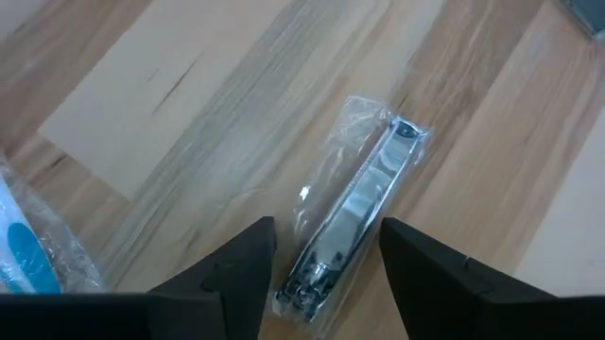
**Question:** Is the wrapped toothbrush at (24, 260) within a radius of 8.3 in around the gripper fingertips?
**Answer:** yes

